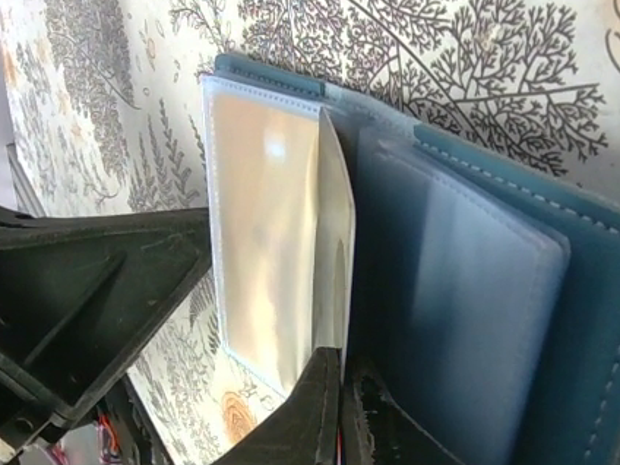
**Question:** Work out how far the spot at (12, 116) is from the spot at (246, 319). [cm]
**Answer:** 49.3 centimetres

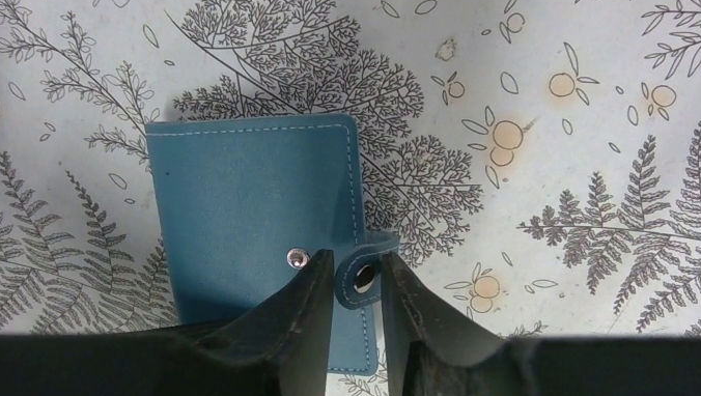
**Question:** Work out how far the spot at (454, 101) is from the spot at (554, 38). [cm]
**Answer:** 3.8 centimetres

